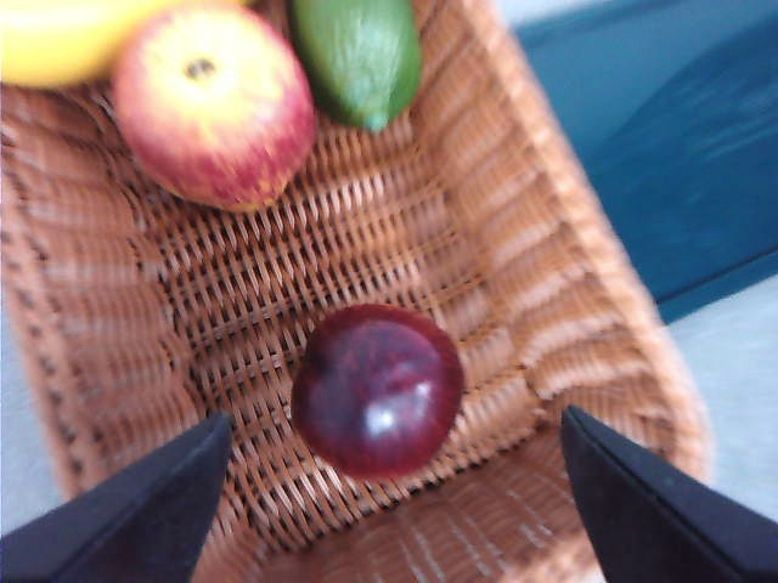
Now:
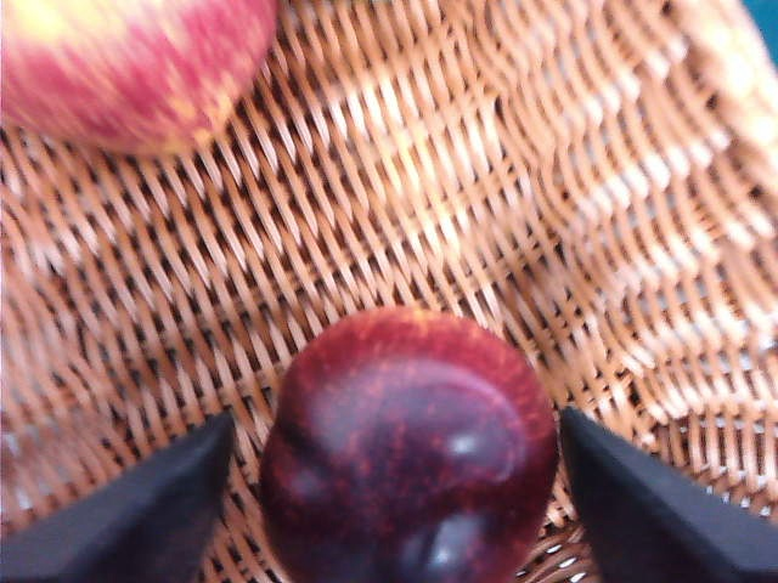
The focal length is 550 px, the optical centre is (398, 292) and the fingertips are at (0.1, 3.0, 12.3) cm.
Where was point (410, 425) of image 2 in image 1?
[379, 348]
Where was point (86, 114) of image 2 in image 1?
[216, 185]
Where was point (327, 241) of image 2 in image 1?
[335, 270]
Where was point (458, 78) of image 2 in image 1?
[422, 177]
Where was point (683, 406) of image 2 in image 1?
[560, 384]
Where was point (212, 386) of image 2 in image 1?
[256, 359]
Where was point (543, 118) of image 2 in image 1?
[471, 204]
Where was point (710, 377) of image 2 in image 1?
[572, 363]
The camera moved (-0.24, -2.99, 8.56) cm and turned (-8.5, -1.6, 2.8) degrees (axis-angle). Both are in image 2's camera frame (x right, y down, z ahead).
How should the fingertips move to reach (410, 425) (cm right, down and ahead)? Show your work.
Match in image 1: (379, 348)
Lens distortion: small
Without the rotation = (379, 348) rotated by (8.5, 1.6, -2.8) degrees = (395, 267)
Shift in y = 267 - 425 = -158 px
Pixels from centre = 267 - 292 = -25 px
Depth = (focal length * move down - pixels from centre * move ahead) / shift = (550 * (-2.99) - (-25) * 8.56) / (-158) = (-1644.5 - (-214)) / (-158) = -1430.5 / (-158) = 9.1 cm
Right of the camera = (x - centre x) * depth / focal length = (410 - 398) * 9.1 / 550 = 0.2 cm
Down from the camera = (y - centre y) * depth / focal length = (425 - 292) * 9.1 / 550 = 2.2 cm
Offset = (right, down, depth) - fingertips = (0.2, 2.2, 9.1) - (0.1, 3.0, 12.3) = (0.1, -0.8, -3.2) cm
Between the fingers? no
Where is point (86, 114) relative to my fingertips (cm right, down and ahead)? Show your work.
Match in image 1: (216, 185)
Lens distortion: small
Without the rotation = (216, 185) rotated by (8.5, 1.6, -2.8) degrees = (219, 108)
Shift in x = 219 - 86 = 133 px
Pixels from centre = 219 - 398 = -179 px
Depth = (focal length * move right - pixels from centre * move ahead) / shift = (550 * (-0.24) - (-179) * 8.56) / 133 = (-132 - (-1532.24)) / 133 = 1400.24 / 133 = 10.5 cm
Right of the camera = (x - centre x) * depth / focal length = (86 - 398) * 10.5 / 550 = -6.0 cm
Down from the camera = (y - centre y) * depth / focal length = (114 - 292) * 10.5 / 550 = -3.4 cm
Offset = (right, down, depth) - fingertips = (-6.0, -3.4, 10.5) - (0.1, 3.0, 12.3) = (-6.1, -6.4, -1.8) cm
Between the fingers? no
